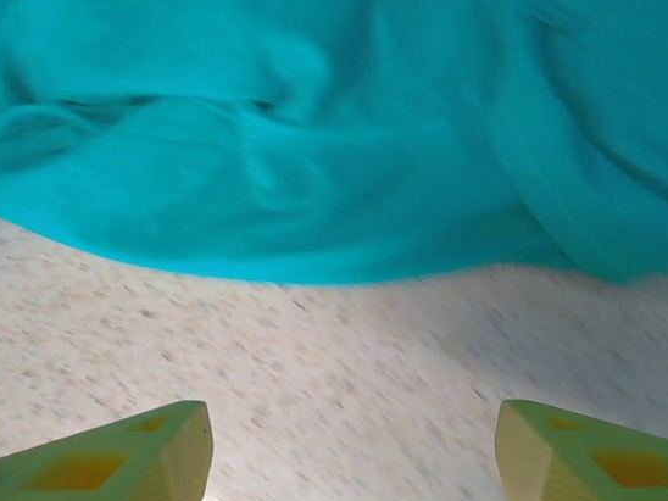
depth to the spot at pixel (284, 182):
204 millimeters
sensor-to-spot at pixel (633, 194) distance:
180 millimeters
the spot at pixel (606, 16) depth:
200 millimeters
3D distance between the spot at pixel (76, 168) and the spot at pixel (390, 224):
146 millimeters
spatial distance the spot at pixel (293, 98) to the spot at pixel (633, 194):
141 millimeters
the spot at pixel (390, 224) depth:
193 millimeters
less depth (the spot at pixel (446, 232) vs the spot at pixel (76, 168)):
the spot at pixel (446, 232)
